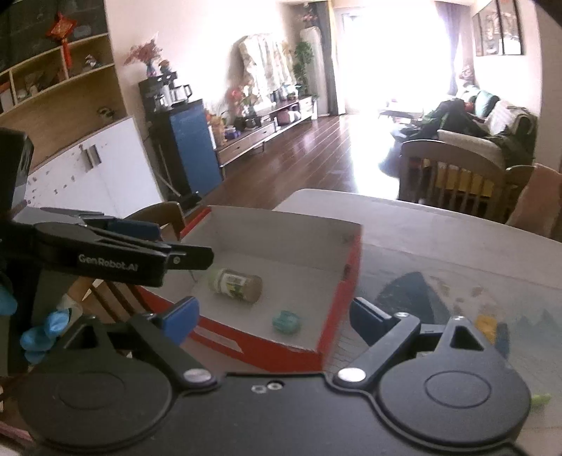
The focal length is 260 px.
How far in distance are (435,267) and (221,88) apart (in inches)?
122.97

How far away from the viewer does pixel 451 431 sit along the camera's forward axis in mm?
32

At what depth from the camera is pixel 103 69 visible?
4.480 feet

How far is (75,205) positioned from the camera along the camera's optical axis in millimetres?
1385

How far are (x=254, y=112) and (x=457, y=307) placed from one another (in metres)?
3.272

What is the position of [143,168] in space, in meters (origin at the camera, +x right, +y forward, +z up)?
(-1.036, 1.807, 0.570)

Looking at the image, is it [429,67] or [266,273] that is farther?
[429,67]

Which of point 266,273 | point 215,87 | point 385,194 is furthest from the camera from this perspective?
point 215,87

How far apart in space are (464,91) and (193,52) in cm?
376.4

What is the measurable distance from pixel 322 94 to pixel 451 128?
10.586ft

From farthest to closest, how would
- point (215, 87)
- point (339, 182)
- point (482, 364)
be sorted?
1. point (215, 87)
2. point (339, 182)
3. point (482, 364)

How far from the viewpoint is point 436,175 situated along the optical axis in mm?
1616

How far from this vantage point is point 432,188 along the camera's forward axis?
5.409 feet

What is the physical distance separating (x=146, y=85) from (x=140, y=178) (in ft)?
2.974

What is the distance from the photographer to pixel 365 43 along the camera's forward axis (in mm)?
3512

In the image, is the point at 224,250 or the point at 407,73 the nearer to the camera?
the point at 224,250

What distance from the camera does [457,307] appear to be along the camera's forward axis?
348 mm

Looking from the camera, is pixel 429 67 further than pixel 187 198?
Yes

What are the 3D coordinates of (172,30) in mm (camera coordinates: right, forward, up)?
(-1048, 1851, 2132)

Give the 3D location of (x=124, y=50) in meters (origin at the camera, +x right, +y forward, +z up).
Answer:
(-1.306, 1.529, 1.648)

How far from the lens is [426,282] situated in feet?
1.320

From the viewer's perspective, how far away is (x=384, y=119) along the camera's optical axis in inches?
125.52

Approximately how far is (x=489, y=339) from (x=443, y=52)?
16.165 feet
